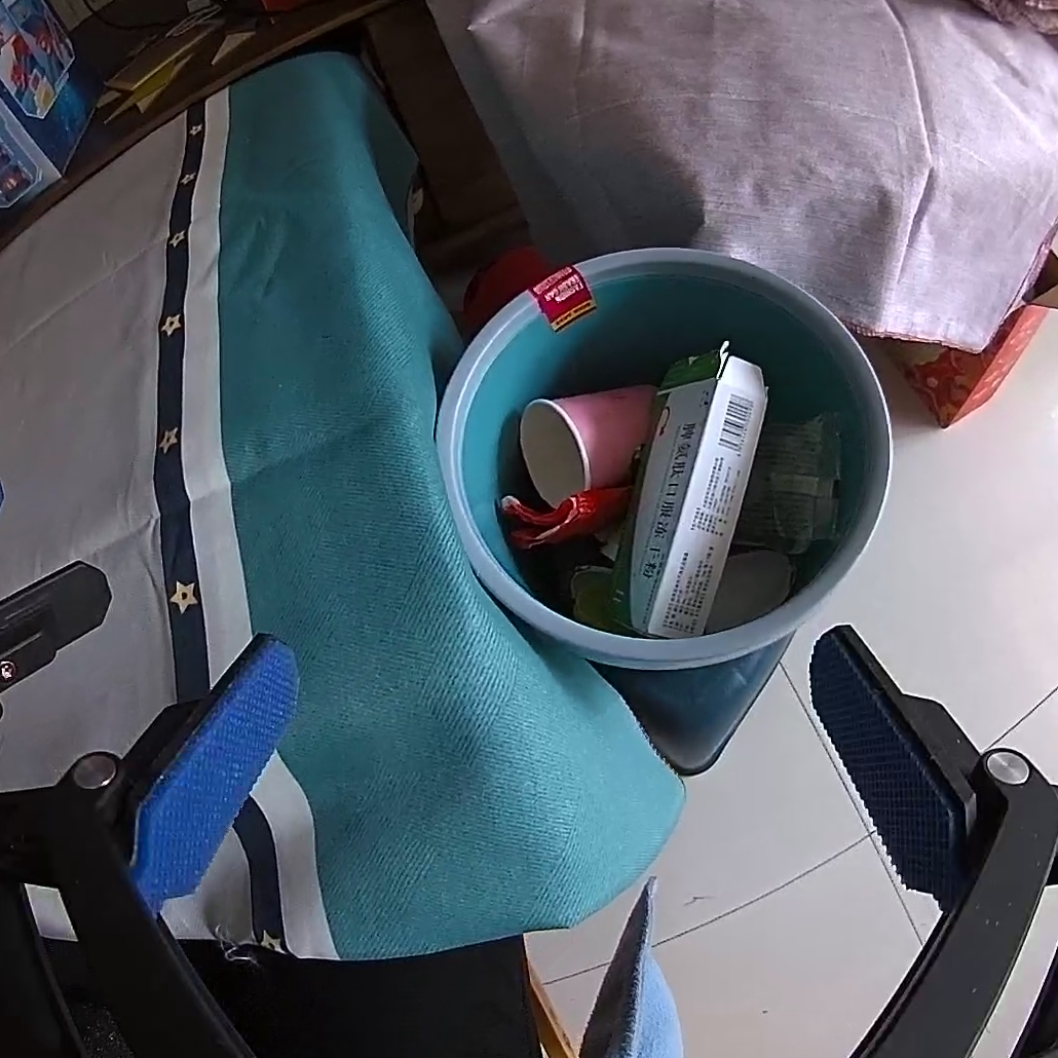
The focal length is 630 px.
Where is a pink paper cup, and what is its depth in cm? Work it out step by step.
Location: (582, 442)
Edges: (523, 455), (644, 438)
Apparent size = √((644 - 523)² + (455 - 438)²) = 122 px
True size ≈ 7.6 cm
Depth = focal length × true size / apparent size = 630 × 7.6 / 122 = 39.2 cm
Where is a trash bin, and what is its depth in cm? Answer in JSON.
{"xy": [668, 307], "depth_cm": 37.5}
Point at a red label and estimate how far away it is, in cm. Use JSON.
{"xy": [565, 298], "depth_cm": 36.0}
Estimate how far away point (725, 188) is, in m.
0.34
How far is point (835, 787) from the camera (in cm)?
56.4
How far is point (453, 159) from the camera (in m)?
0.66
